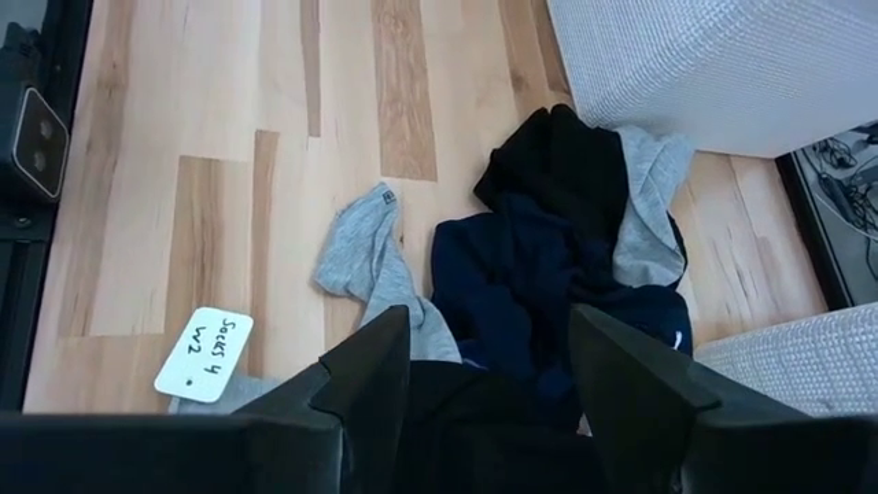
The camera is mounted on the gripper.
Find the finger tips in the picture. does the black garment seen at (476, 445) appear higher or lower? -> lower
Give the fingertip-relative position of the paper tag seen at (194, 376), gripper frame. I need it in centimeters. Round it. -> left by 14 centimetres, down by 9 centimetres, forward by 10 centimetres
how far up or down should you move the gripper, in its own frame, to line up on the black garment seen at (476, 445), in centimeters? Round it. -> down by 12 centimetres
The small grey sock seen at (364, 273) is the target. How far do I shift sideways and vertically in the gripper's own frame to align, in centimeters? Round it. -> left by 6 centimetres, down by 6 centimetres
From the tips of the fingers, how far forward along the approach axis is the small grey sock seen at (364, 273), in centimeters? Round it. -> 17 centimetres
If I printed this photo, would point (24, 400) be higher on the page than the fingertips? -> no
